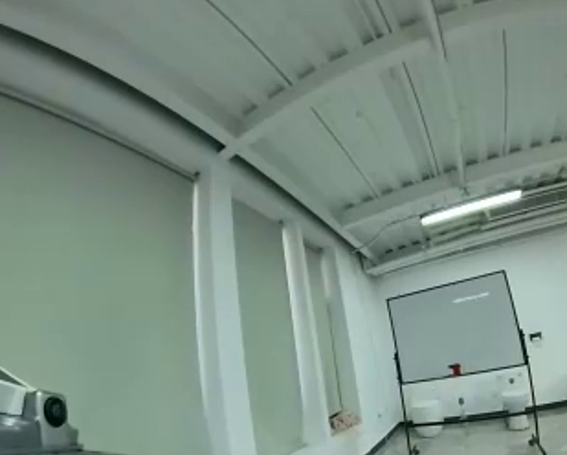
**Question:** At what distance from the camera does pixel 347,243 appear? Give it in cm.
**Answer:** 397.9 centimetres

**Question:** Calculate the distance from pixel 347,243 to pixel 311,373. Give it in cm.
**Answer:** 219.7 centimetres

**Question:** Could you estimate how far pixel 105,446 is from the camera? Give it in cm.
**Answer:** 90.6 centimetres

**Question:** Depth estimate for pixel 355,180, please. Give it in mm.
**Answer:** 3039 millimetres

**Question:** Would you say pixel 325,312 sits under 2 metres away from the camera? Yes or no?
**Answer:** no

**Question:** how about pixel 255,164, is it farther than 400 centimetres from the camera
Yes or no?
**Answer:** no

